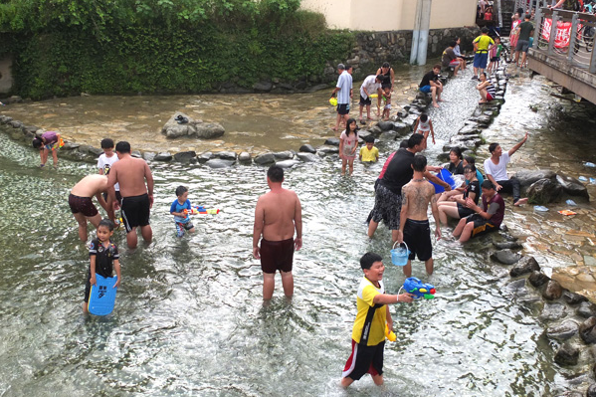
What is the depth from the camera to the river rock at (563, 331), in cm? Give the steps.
Opposite edges: (547, 336), (578, 324)
Physical span across the line of sight ≈ 38.7 cm
Apparent span = sqrt((578 - 547)^2 + (336 - 324)^2) = 33 px
Focal length ≈ 600 px
Distance = focal length * physical span / apparent span = 600 * 38.7 / 33 = 703.6 cm
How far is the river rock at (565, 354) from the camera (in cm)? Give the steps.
Opposite edges: (555, 354), (579, 354)
Physical span across the line of sight ≈ 25.8 cm
Apparent span = 579 - 555 = 24 px
Distance = focal length * physical span / apparent span = 600 * 25.8 / 24 = 645.0 cm
